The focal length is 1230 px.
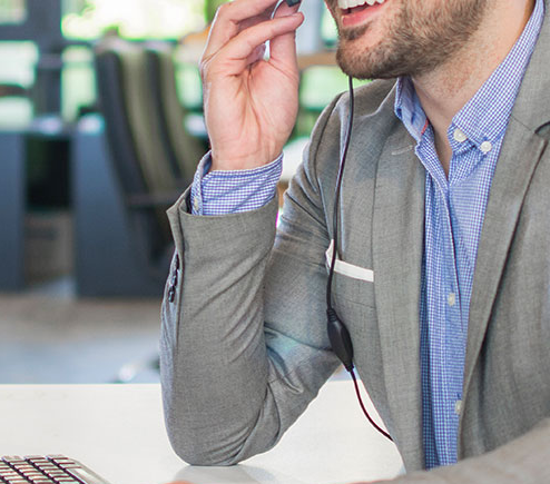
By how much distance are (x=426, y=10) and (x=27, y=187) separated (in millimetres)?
4839

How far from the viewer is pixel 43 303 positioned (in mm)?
5319

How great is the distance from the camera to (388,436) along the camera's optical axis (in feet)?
4.20

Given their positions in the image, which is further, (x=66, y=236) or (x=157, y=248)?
(x=66, y=236)

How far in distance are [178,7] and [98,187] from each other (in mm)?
1964

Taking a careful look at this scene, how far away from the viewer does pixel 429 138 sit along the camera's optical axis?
4.07 feet

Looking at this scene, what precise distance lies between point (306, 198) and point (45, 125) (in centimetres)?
493

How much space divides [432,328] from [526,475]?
1.15 feet

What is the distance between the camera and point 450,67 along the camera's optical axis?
1.23m

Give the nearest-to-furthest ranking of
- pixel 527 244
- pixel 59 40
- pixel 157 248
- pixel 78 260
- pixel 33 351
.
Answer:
pixel 527 244
pixel 157 248
pixel 33 351
pixel 78 260
pixel 59 40

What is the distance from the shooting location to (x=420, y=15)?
120cm

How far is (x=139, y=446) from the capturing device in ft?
3.98

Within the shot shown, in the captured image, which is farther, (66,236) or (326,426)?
(66,236)

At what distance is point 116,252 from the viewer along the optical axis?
17.8 ft

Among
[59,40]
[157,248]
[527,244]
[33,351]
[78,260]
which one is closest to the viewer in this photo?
[527,244]

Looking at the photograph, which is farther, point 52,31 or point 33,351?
point 52,31

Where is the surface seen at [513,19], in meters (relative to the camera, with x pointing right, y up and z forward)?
(0.24, 0.23, 1.25)

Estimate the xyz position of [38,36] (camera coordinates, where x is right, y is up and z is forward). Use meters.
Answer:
(-1.38, 1.20, 7.15)

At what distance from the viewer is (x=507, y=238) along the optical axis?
1.07 meters

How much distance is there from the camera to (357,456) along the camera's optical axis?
1208 mm

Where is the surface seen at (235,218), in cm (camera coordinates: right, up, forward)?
(-4, 2, 119)

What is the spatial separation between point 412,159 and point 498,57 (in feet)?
0.45

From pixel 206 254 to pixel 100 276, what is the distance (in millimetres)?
4342
